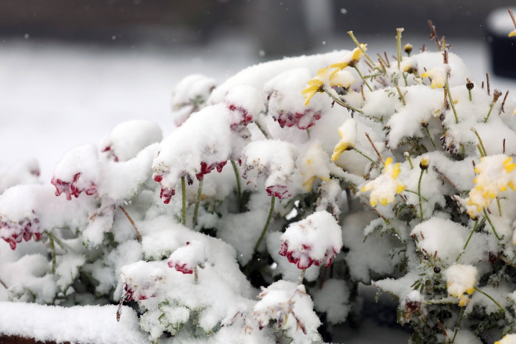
I'd like the distance from the camera to the yellow flower at pixel (326,82). (in centimetres)
47.9

How far away from the viewer does the dried brown stem at pixel (132,223) sit in centimetres?
53.5

The green stem at pixel (266,224) is how far from the camera in centimetres?
54.3

